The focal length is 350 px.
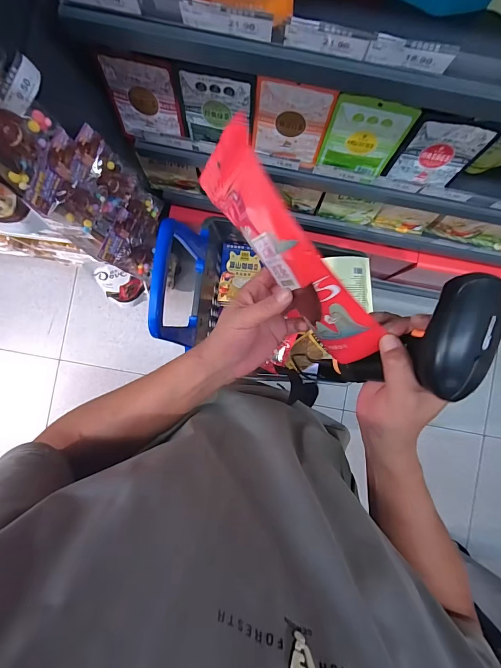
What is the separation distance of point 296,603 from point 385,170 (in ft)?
2.37

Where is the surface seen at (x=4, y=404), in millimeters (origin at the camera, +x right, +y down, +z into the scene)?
(-1067, 305, 1501)

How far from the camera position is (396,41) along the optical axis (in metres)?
0.40

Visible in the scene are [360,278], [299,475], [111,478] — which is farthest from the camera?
[360,278]

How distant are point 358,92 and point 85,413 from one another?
1.961 feet

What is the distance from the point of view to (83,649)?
165mm

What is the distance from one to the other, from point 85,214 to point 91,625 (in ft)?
2.03

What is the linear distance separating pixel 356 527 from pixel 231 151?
332 mm

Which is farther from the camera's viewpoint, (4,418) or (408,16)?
(4,418)

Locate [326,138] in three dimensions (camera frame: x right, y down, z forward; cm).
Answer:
(14.1, -36.3, 64.4)

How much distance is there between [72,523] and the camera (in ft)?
0.74

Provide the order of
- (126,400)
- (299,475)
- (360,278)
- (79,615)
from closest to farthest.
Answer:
(79,615) → (299,475) → (126,400) → (360,278)

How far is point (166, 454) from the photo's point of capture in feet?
1.00

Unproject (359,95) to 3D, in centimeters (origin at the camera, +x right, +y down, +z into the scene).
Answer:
(17.1, -37.3, 54.3)

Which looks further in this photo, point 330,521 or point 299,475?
point 299,475

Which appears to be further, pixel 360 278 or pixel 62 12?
pixel 360 278

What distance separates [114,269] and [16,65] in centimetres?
59.6

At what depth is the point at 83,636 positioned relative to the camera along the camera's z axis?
16.9cm

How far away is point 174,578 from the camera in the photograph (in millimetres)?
206

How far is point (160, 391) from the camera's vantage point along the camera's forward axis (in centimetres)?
38.4

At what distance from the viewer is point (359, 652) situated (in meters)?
0.21

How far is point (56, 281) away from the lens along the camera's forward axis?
4.636ft

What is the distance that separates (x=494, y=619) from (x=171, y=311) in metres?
1.48
